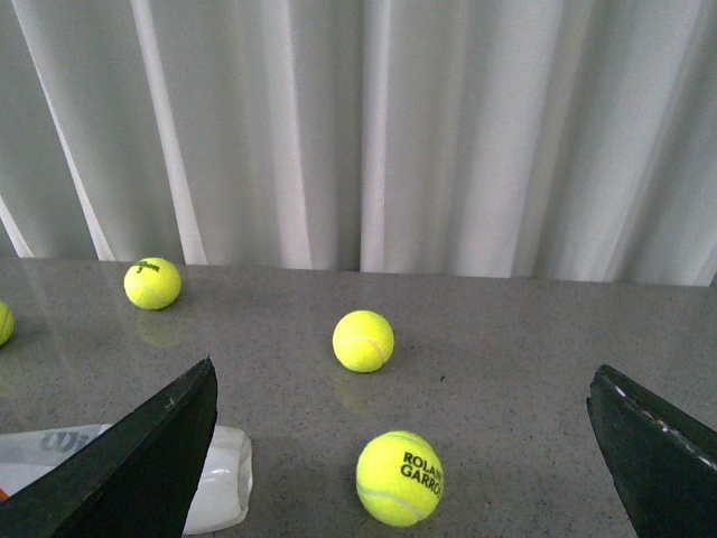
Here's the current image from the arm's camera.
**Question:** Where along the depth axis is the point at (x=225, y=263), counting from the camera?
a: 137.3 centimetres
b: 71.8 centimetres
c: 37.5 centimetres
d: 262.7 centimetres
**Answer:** b

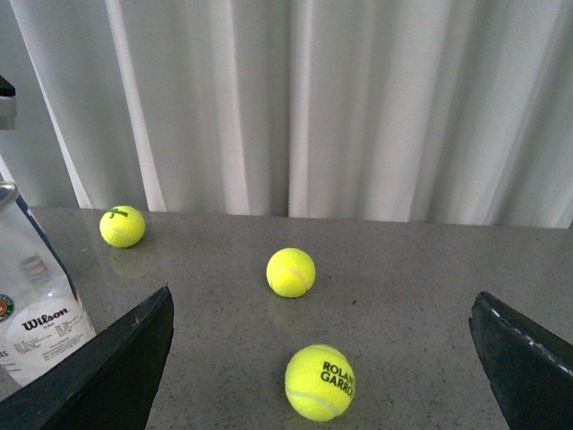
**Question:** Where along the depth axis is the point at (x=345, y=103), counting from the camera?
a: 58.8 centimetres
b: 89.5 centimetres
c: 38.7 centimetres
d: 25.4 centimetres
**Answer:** a

